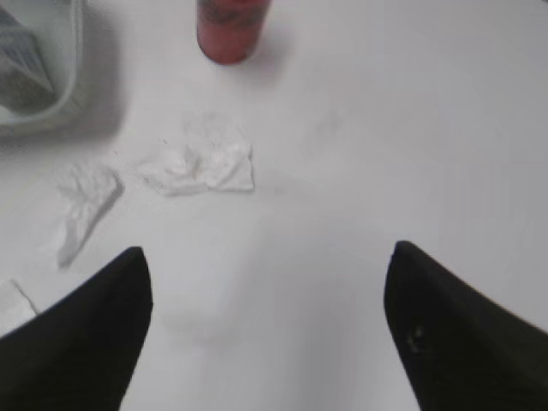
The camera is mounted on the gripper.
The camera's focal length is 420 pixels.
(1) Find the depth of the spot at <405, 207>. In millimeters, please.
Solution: The spot at <405, 207> sits about 416 millimeters away.
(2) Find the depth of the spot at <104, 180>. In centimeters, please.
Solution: The spot at <104, 180> sits about 34.7 centimeters away.
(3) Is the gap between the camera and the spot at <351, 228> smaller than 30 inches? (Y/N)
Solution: Y
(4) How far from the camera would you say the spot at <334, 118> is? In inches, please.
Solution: Its depth is about 15.9 inches.
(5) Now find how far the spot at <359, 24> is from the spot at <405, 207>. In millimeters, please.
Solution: About 184 millimeters apart.
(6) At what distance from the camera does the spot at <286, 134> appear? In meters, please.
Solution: Maybe 0.397 meters.
